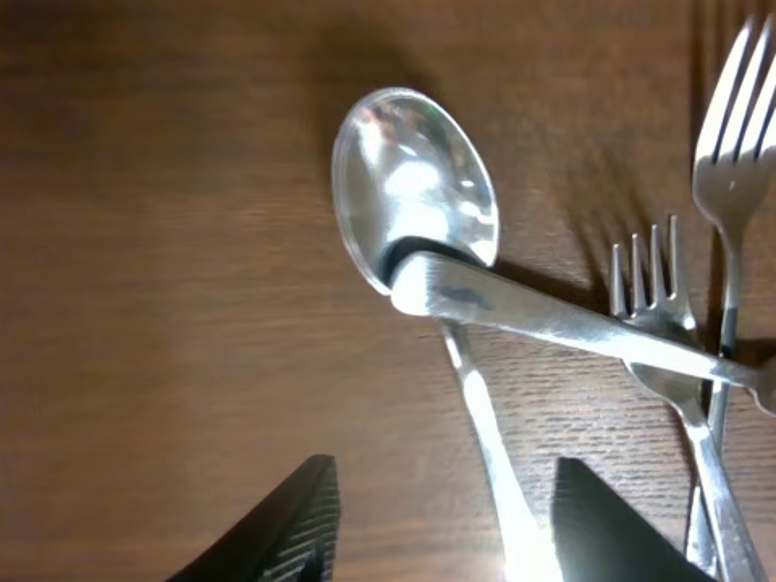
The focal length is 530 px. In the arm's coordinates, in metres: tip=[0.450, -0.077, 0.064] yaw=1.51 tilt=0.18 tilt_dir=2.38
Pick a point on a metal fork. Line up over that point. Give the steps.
Metal fork: at (733, 168)
Going straight down, the gripper lands at: (414, 336)
Error right in the picture ≈ 0.095 m
Error up in the picture ≈ 0.050 m
Picture right, in the arm's axes = (cos(yaw), sin(yaw)) = (cos(1.51), sin(1.51)) = (0.061, 0.998)
Picture up, in the arm's axes = (-sin(yaw), cos(yaw)) = (-0.998, 0.061)
Move = error right · picture right + error up · picture up = 0.095 · (0.061, 0.998) + 0.050 · (-0.998, 0.061) = (-0.044, 0.098) m
Goal = tip + move = (0.450, -0.077) + (-0.044, 0.098) = (0.406, 0.021) m
Distance to move = √((-0.044)² + 0.098²) = 0.107 m
Lined up already (within 0.02 m)? 0.107 ≥ 0.02, so no
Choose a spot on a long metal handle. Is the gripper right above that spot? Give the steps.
Long metal handle: at (447, 290)
Going straight down, the gripper lands at: (414, 336)
Error right in the picture ≈ 0.009 m
Error up in the picture ≈ 0.017 m
Picture right, in the arm's axes = (cos(yaw), sin(yaw)) = (cos(1.51), sin(1.51)) = (0.061, 0.998)
Picture up, in the arm's axes = (-sin(yaw), cos(yaw)) = (-0.998, 0.061)
Move = error right · picture right + error up · picture up = 0.009 · (0.061, 0.998) + 0.017 · (-0.998, 0.061) = (-0.016, 0.010) m
Goal = tip + move = (0.450, -0.077) + (-0.016, 0.010) = (0.434, -0.067) m
Distance to move = √((-0.016)² + 0.010²) = 0.019 m
Lined up (within 0.02 m)? 0.019 < 0.02, so yes
